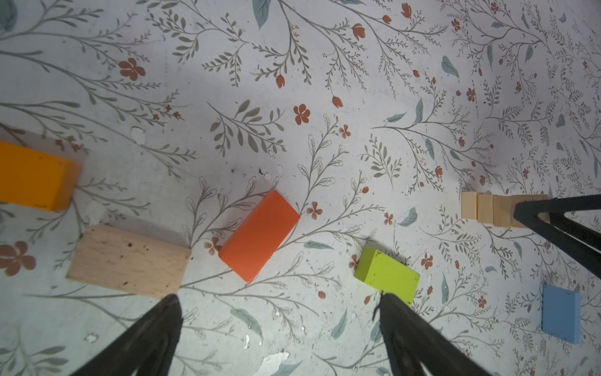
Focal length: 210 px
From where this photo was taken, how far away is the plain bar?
12.8 cm.

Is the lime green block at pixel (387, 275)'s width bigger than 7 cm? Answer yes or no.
No.

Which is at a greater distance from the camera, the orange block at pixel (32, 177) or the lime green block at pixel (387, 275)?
The lime green block.

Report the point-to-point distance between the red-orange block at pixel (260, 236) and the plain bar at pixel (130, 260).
8.0 cm.

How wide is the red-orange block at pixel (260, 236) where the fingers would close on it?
3.2 cm.

